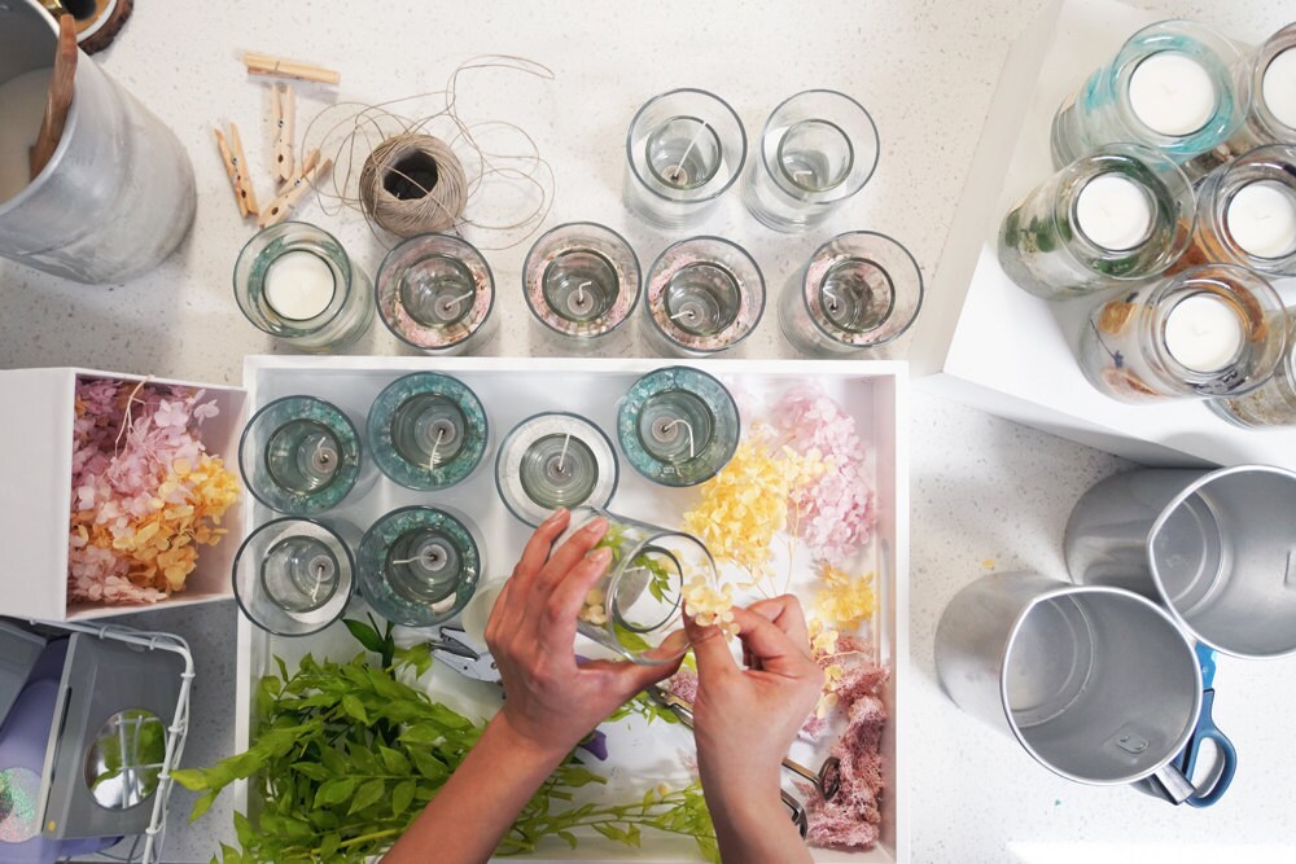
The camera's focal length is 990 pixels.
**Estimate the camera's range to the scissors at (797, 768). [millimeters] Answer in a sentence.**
The z-distance from the camera to the scissors at (797, 768) is 641 millimeters.

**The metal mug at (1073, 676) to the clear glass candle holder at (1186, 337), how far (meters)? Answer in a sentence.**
The distance of the metal mug at (1073, 676) from the clear glass candle holder at (1186, 337) is about 0.246 meters.

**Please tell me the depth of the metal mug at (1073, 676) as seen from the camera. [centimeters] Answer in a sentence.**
The distance from the camera to the metal mug at (1073, 676) is 68.2 centimeters.

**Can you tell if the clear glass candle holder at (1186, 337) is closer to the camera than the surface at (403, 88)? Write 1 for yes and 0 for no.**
1

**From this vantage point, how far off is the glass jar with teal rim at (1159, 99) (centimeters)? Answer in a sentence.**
The distance from the camera to the glass jar with teal rim at (1159, 99) is 61.4 centimeters.

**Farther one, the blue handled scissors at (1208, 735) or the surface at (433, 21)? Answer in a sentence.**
Of the blue handled scissors at (1208, 735) and the surface at (433, 21), the one farther from the camera is the surface at (433, 21).

